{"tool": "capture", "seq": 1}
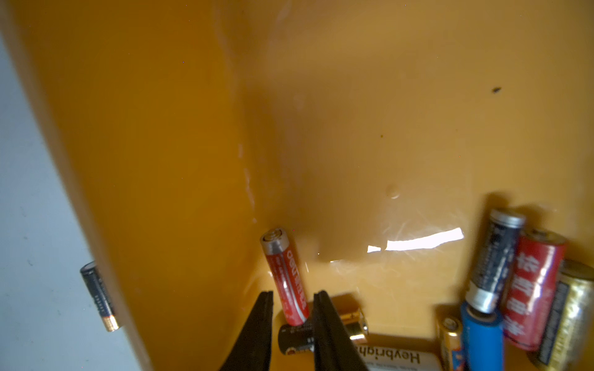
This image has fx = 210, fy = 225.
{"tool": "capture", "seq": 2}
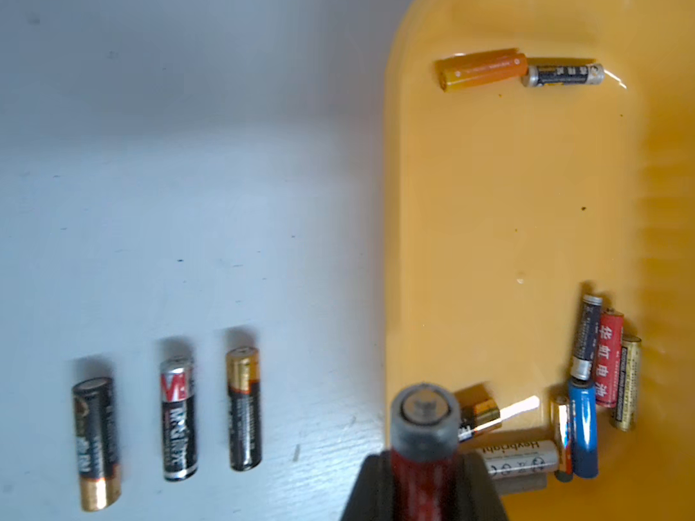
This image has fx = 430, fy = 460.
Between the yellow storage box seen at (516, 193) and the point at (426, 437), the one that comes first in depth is the point at (426, 437).
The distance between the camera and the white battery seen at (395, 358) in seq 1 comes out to 108 millimeters.
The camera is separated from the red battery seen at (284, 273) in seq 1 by 104 millimeters.
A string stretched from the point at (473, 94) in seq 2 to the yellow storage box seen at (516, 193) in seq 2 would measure 52 millimeters.
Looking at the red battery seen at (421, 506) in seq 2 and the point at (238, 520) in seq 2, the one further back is the point at (238, 520) in seq 2.
